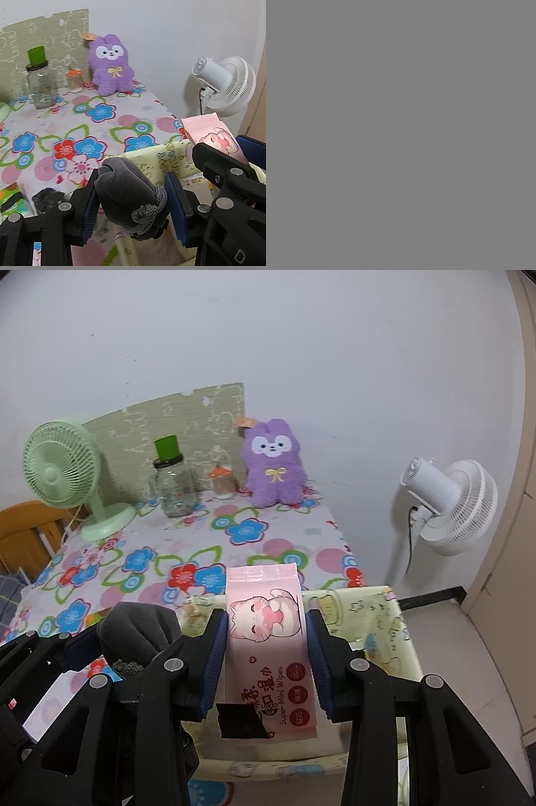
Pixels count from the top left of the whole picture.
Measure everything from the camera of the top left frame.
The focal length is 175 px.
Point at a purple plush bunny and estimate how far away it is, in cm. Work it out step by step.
Location: (111, 64)
Edge pixels: (91, 69), (128, 61)
Apparent size = √((128 - 91)² + (69 - 61)²) = 38 px
True size ≈ 12.3 cm
Depth = focal length · true size / apparent size = 175 · 12.3 / 38 = 56.6 cm
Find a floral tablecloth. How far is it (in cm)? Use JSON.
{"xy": [63, 129], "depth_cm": 41.1}
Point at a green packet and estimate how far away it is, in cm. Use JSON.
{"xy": [13, 200], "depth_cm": 22.5}
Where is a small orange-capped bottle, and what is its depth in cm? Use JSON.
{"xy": [75, 80], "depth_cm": 54.3}
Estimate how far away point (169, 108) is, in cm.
87.8
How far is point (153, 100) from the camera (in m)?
0.521
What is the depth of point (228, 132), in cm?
13.2
